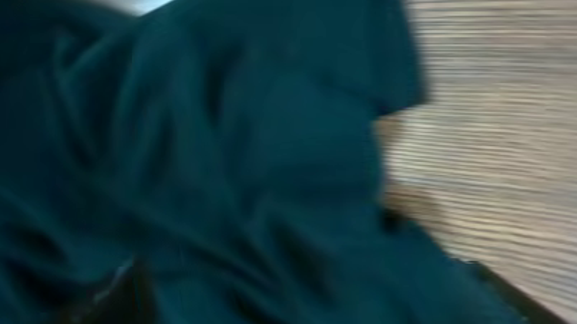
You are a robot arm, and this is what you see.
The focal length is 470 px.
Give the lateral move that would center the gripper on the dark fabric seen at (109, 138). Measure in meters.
left 0.13 meters

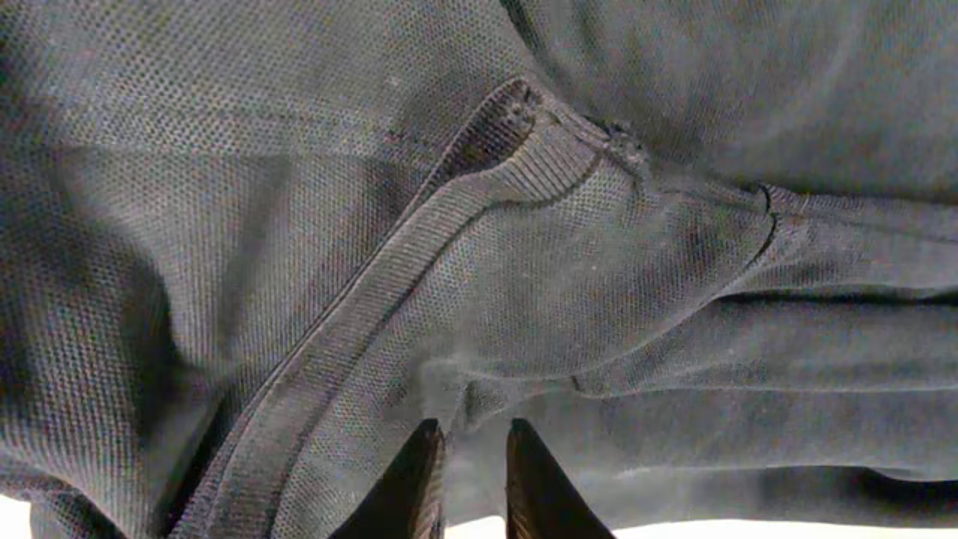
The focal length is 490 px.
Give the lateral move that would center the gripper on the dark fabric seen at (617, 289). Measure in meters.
right 0.04 meters

